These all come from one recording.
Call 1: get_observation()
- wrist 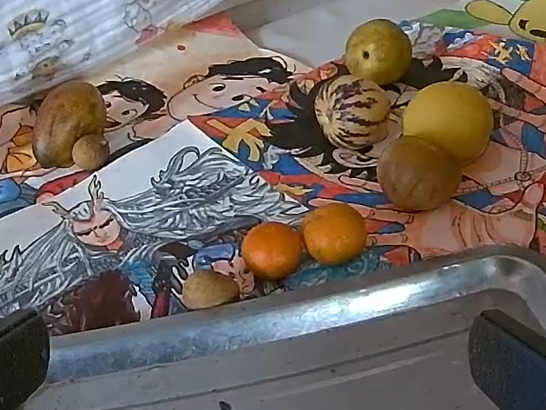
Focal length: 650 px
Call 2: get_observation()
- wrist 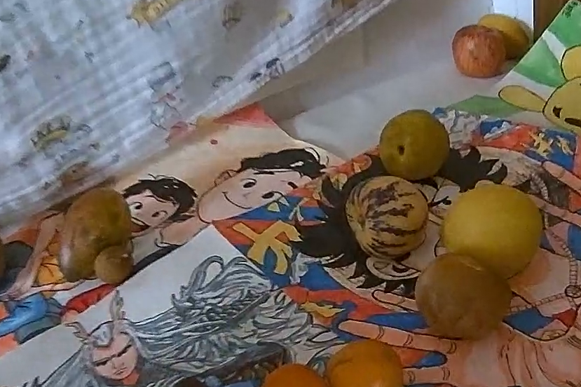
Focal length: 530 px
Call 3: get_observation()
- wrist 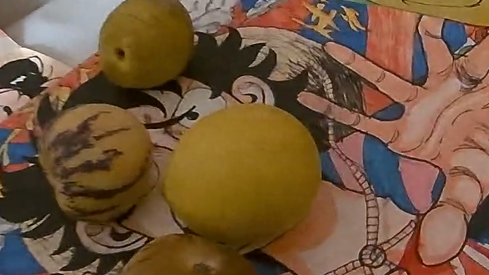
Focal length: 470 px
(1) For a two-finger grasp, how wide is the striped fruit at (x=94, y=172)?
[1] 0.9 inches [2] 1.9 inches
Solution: 2
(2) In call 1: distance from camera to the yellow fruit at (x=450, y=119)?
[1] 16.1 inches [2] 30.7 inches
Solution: 1
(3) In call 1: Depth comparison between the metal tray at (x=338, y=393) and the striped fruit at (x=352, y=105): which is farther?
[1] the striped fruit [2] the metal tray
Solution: 1
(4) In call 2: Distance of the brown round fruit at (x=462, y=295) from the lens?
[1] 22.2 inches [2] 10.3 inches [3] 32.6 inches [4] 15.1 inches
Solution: 2
